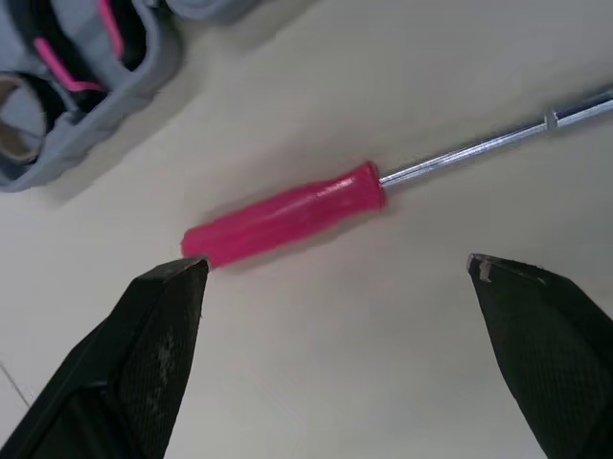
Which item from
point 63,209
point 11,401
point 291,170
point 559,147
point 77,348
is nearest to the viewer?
point 77,348

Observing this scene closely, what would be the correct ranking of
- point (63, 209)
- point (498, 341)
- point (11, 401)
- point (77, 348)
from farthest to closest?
1. point (11, 401)
2. point (63, 209)
3. point (498, 341)
4. point (77, 348)

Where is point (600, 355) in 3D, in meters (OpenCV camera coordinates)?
(0.046, 0.020, 0.059)

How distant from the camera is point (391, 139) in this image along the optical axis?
0.455ft

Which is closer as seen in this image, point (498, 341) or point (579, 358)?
point (579, 358)

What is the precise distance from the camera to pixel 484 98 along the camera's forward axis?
0.127 meters

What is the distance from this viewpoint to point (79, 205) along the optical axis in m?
0.192

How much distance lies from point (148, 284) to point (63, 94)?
143mm

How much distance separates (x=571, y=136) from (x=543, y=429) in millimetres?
93

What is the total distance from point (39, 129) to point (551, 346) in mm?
217

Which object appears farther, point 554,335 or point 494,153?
point 494,153

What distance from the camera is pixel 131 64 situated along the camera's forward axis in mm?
144

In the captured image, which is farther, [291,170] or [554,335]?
[291,170]

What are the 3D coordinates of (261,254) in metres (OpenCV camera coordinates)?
(-0.021, 0.011, 0.165)

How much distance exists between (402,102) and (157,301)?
0.108m

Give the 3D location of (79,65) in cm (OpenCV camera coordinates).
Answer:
(-9.9, -7.1, 16.2)

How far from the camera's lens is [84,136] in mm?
160

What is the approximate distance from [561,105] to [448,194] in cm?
4.4

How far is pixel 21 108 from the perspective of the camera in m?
0.181

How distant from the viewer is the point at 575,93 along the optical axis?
118 mm

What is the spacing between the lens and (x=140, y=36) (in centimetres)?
14.1

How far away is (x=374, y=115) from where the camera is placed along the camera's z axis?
0.455 feet

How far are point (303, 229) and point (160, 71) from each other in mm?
82
